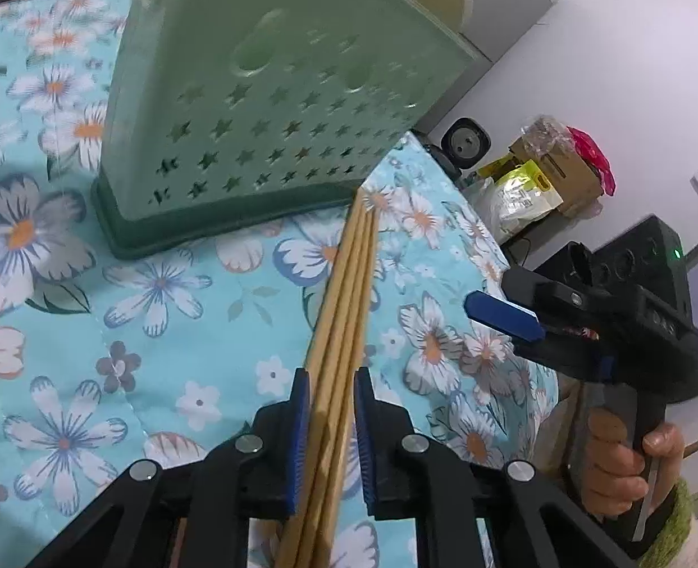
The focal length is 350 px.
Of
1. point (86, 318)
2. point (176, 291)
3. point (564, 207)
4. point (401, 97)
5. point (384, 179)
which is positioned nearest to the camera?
point (86, 318)

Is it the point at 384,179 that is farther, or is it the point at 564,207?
the point at 564,207

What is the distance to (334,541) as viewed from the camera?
109 mm

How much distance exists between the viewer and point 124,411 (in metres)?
0.094

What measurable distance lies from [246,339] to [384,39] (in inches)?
5.49

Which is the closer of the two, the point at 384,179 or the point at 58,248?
the point at 58,248

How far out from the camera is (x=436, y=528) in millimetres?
51

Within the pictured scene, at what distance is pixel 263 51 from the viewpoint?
90mm

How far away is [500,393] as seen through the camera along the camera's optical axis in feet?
0.756

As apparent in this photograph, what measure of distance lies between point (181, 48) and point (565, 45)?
243.4 centimetres

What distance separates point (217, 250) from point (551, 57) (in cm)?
239.6

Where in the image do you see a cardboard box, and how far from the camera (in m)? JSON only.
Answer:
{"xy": [555, 173], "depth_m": 1.444}

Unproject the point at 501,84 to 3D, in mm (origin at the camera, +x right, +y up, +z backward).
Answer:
(1016, 1313, -1833)

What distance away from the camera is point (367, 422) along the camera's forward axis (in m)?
0.089

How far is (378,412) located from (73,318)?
0.113 metres

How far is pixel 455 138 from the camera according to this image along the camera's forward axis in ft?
5.494

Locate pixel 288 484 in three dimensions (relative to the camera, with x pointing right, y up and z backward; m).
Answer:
(-0.013, -0.044, -0.067)

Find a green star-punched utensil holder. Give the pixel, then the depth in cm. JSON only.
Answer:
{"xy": [263, 106], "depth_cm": 11.5}

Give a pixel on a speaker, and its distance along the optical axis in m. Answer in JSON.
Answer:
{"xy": [465, 142], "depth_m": 1.651}

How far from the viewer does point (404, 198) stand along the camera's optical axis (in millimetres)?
299
